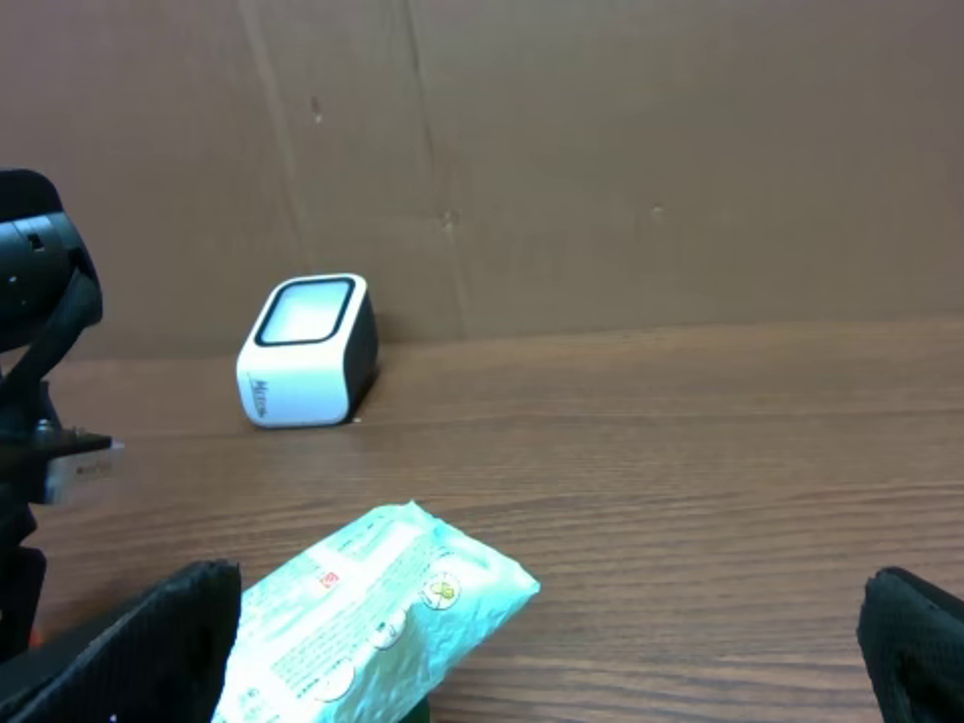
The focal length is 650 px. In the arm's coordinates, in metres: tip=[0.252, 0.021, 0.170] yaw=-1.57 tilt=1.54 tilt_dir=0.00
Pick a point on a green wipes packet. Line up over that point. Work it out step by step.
Green wipes packet: pixel (386, 601)
Going straight down, the gripper lands: below the image
Error right in the image: about -0.058 m
Error up in the image: about 0.073 m
Image right, in the arm's axes = (cos(yaw), sin(yaw)) = (cos(-1.57), sin(-1.57)) = (0.001, -1.000)
Image up, in the arm's axes = (-sin(yaw), cos(yaw)) = (1.000, 0.001)
Move = error right * image right + error up * image up = -0.058 * (0.001, -1.000) + 0.073 * (1.000, 0.001) = (0.073, 0.058) m
New position = tip + move = (0.252, 0.021) + (0.073, 0.058) = (0.325, 0.079) m
Distance to move = sqrt(0.073^2 + 0.058^2) = 0.093 m
Lined up to begin with (within 0.02 m)? 0.093 >= 0.02, so no
